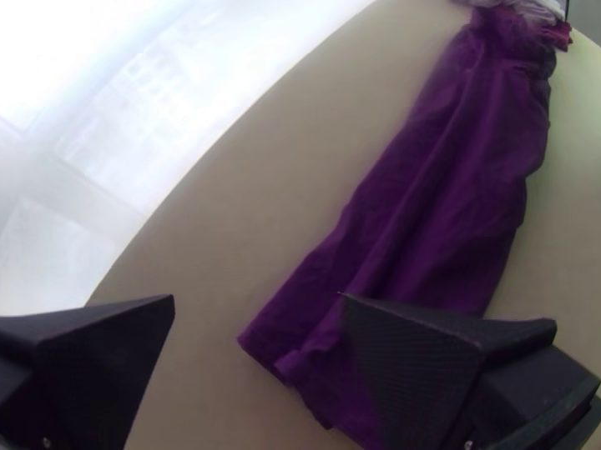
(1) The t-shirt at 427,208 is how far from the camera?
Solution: It's 24.5cm away.
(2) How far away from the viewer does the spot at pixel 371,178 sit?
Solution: About 28.3cm.
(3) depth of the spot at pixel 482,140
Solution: I'd say 24.1cm.
